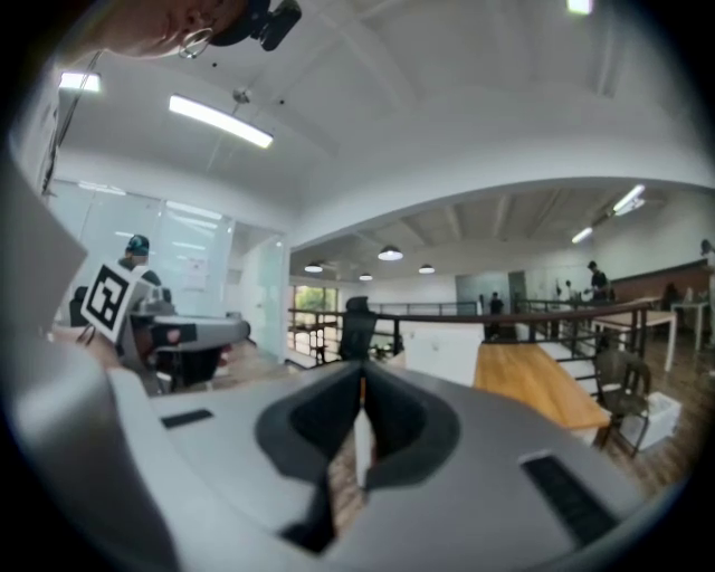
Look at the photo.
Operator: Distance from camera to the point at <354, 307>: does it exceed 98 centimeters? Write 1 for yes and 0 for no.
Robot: 1
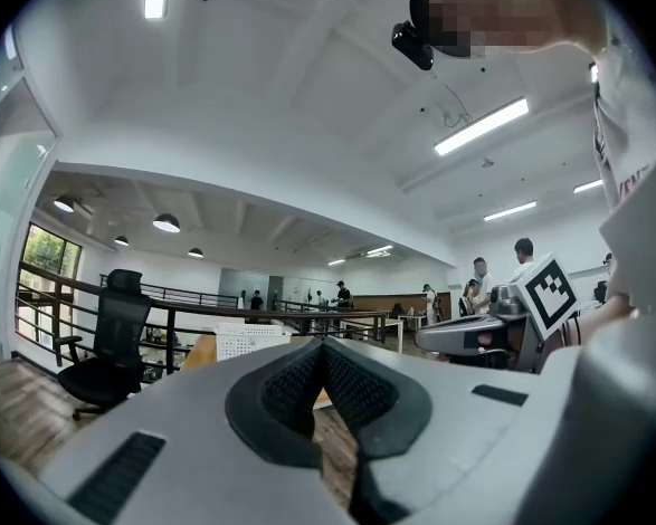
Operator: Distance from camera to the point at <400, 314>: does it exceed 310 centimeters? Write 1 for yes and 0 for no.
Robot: 1
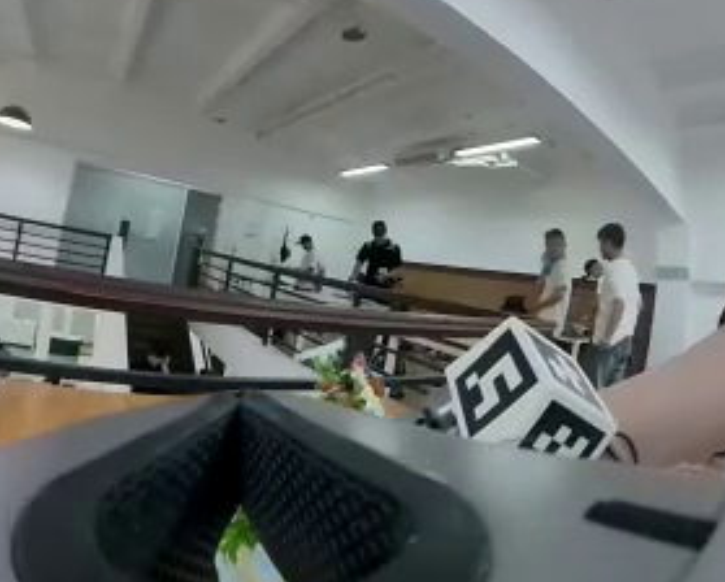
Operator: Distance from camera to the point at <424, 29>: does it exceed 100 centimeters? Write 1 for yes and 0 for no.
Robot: 1
